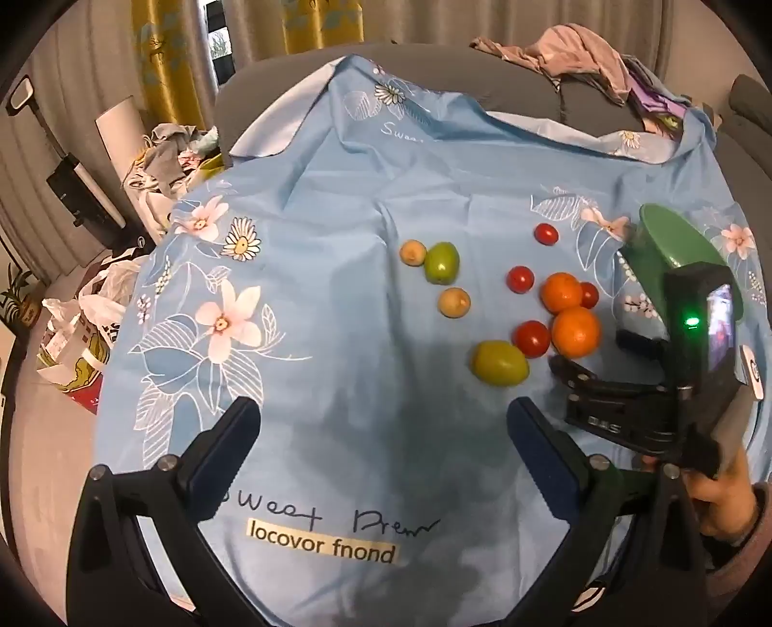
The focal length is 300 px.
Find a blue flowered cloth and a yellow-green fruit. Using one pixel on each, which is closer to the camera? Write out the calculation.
Blue flowered cloth: pixel (384, 497), depth ≈ 16.8 cm
Yellow-green fruit: pixel (500, 364), depth ≈ 19.9 cm
Comparison: 16.8 < 19.9
Closer: blue flowered cloth
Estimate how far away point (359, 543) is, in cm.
14.9
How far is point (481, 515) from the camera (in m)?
0.147
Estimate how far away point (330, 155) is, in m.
0.436
